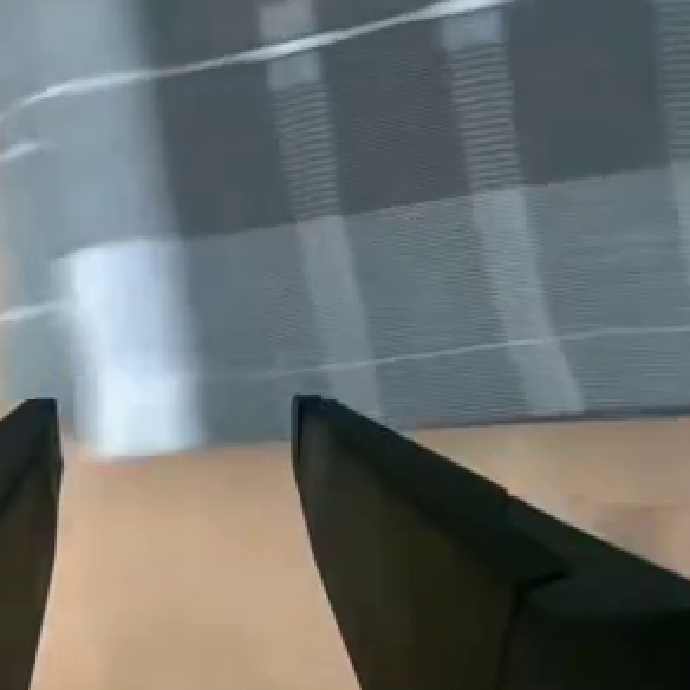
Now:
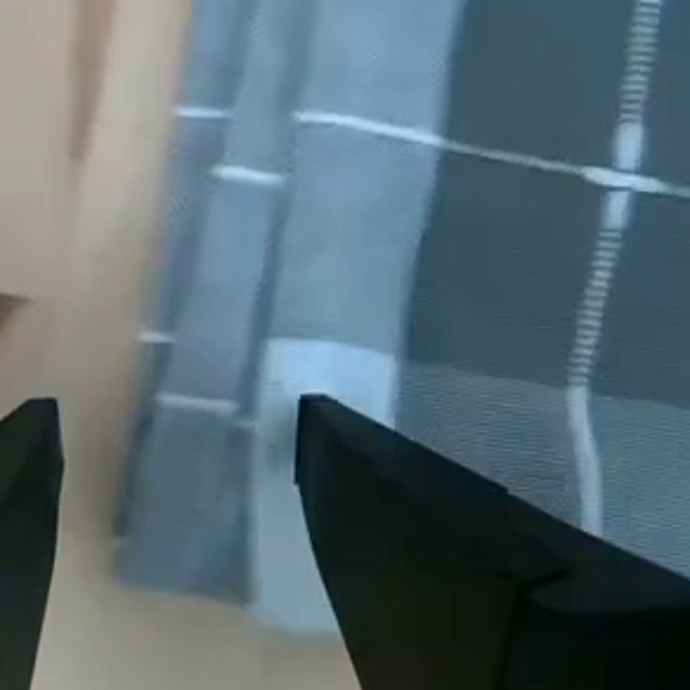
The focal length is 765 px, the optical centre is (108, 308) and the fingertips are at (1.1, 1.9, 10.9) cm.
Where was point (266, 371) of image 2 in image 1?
[68, 279]
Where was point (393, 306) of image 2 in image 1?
[152, 204]
